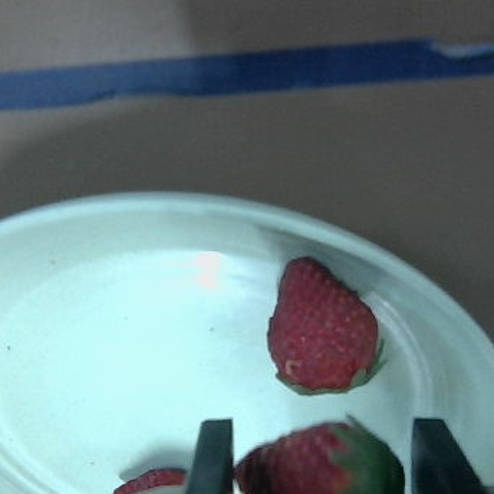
In this image, how far are the gripper's fingertips from the plate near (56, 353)?
Straight-line range from the fingertips to the plate: 9.0 centimeters.
